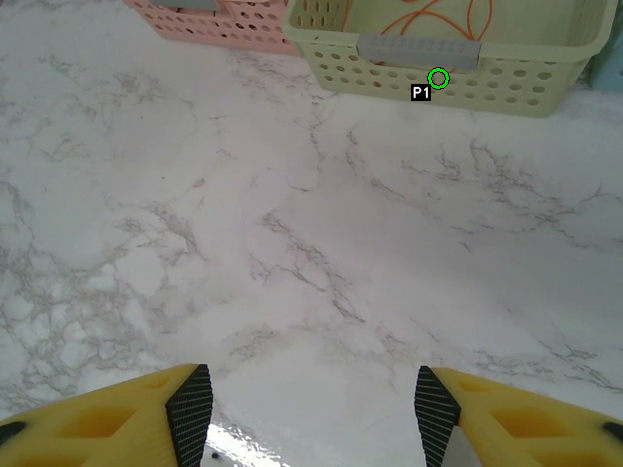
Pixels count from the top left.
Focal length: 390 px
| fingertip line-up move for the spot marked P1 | Right by 91 millimeters, then up by 54 millimeters. |
